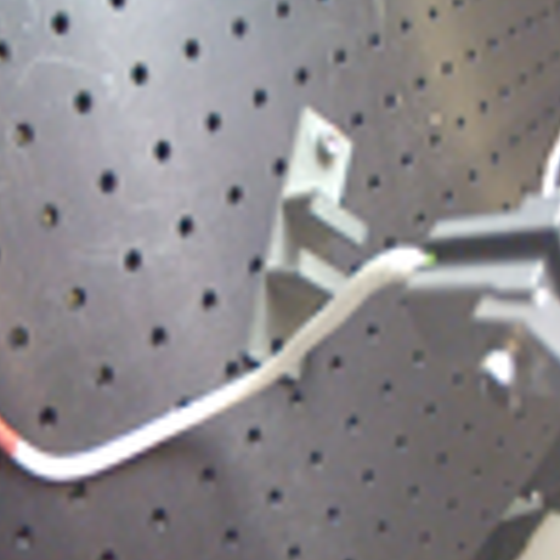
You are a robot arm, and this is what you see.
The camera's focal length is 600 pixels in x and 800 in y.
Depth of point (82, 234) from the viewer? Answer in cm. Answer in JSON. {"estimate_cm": 21.5}
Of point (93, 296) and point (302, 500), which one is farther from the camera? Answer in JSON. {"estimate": "point (302, 500)"}
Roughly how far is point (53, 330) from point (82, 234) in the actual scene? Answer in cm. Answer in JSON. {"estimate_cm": 2.9}
